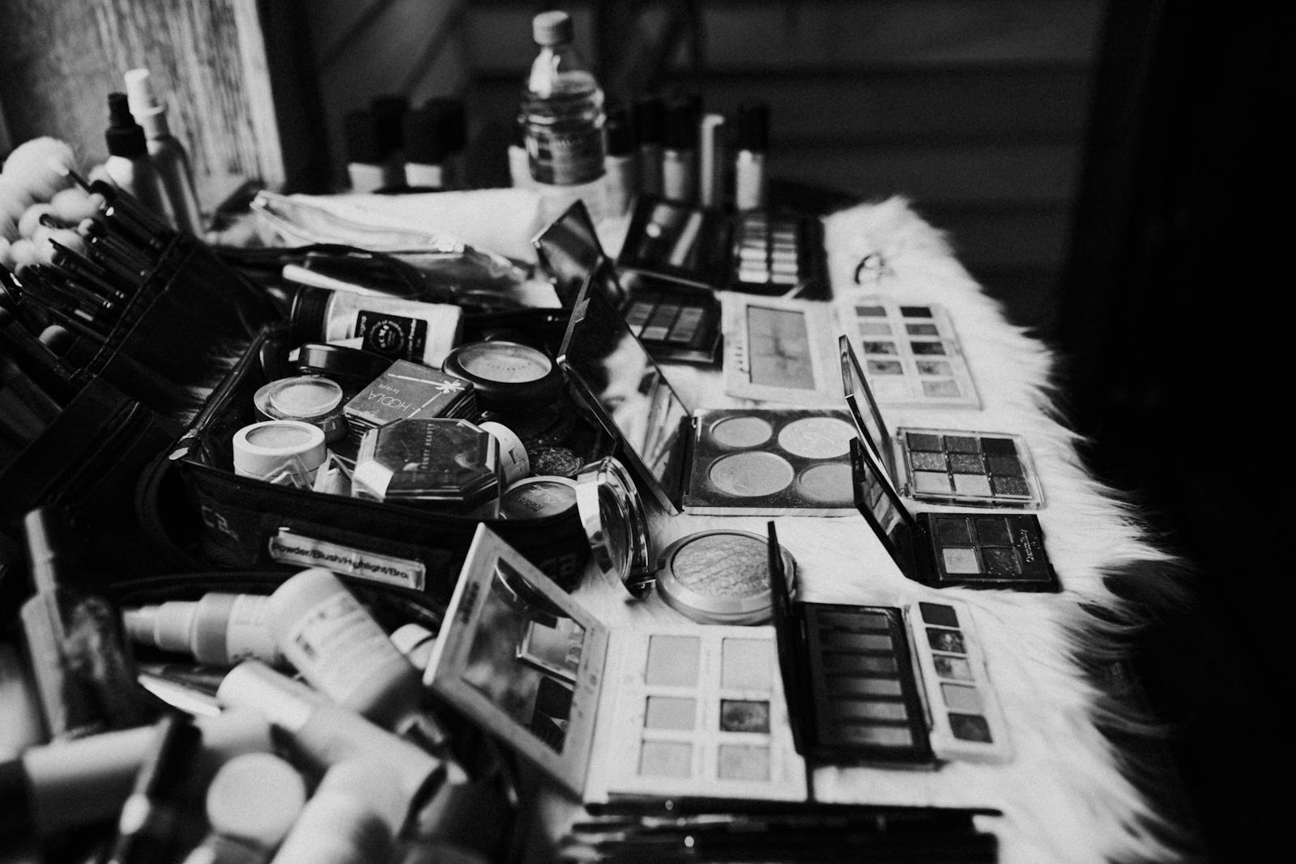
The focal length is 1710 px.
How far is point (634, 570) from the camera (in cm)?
98.1
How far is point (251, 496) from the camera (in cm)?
94.0
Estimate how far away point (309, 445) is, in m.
0.991
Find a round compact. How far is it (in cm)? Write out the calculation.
Pixel: (719, 576)
Endpoints: (658, 574), (792, 579)
Span in the image = √((792 - 658)² + (579 - 574)²) = 134 px
Physical span ≈ 7.7 cm
Depth = focal length · physical span / span in the image = 1710 · 7.7 / 134 = 98.3 cm
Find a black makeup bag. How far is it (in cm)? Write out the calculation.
Pixel: (315, 520)
Endpoints: (144, 473), (576, 574)
Span in the image = √((576 - 144)² + (574 - 473)²) = 444 px
Physical span ≈ 24.5 cm
Depth = focal length · physical span / span in the image = 1710 · 24.5 / 444 = 94.4 cm
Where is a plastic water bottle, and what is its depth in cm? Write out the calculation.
Pixel: (563, 118)
Endpoints: (550, 12), (591, 214)
Span in the image = √((591 - 550)² + (214 - 12)²) = 206 px
Physical span ≈ 16.3 cm
Depth = focal length · physical span / span in the image = 1710 · 16.3 / 206 = 135.3 cm
